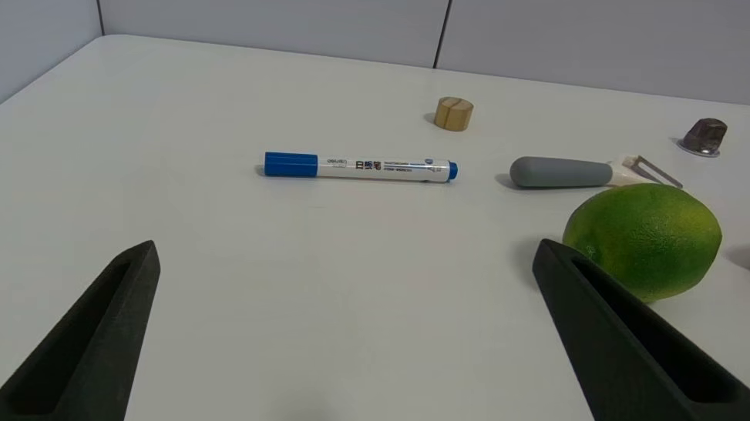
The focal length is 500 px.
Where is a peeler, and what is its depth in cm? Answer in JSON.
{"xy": [587, 171], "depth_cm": 38.2}
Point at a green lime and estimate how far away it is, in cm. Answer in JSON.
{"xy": [644, 240], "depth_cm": 24.7}
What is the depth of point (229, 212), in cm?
32.3
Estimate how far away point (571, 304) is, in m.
0.106
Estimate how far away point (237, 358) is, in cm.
23.4
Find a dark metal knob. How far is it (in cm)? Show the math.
Pixel: (701, 136)
Edges: (695, 154), (706, 118)
Size in the image = √((706 − 695)² + (154 − 118)²) = 38 px
Physical size ≈ 3.3 cm
Depth = focal length × physical size ÷ size in the image = 500 × 3.3 ÷ 38 = 43.4 cm
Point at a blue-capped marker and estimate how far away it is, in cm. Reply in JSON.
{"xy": [358, 166], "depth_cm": 36.2}
